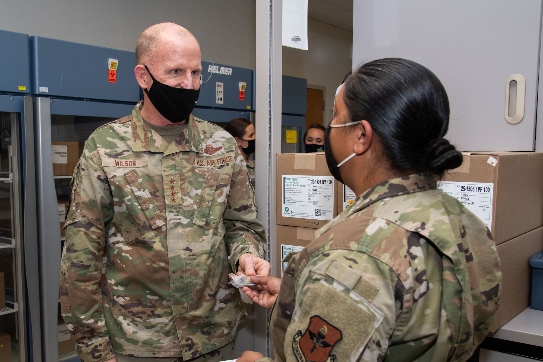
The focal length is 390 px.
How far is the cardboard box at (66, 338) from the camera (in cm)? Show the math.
Endpoints: (62, 322), (64, 353)
Actual size: about 21.6 cm
Size in pixels = sqrt((64 - 62)^2 + (353 - 322)^2) = 31 px
Depth = focal length * actual size / size in pixels = 390 * 21.6 / 31 = 271.7 cm
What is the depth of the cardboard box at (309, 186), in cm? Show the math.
Endpoints: (309, 153), (309, 227)
Actual size: about 29.8 cm
Size in pixels = 227 - 153 = 74 px
Depth = focal length * actual size / size in pixels = 390 * 29.8 / 74 = 157.1 cm
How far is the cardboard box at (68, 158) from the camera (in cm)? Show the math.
Endpoints: (65, 141), (65, 175)
Actual size: about 22.0 cm
Size in pixels = 175 - 141 = 34 px
Depth = focal length * actual size / size in pixels = 390 * 22.0 / 34 = 252.4 cm
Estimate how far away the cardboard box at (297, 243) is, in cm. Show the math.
Endpoints: (280, 225), (280, 277)
Actual size: about 21.8 cm
Size in pixels = 277 - 225 = 52 px
Depth = focal length * actual size / size in pixels = 390 * 21.8 / 52 = 163.5 cm
